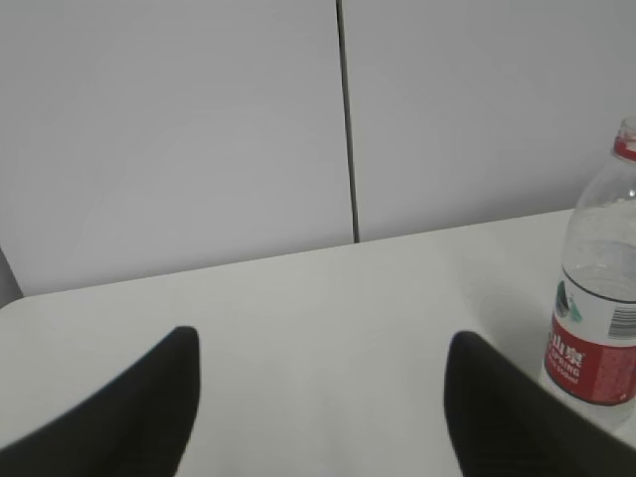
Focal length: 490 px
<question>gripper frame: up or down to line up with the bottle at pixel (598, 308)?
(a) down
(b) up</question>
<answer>a</answer>
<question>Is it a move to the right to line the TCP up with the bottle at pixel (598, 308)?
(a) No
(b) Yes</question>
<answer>b</answer>
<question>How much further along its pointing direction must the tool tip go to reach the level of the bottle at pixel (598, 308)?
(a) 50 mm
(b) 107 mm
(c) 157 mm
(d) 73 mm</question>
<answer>c</answer>
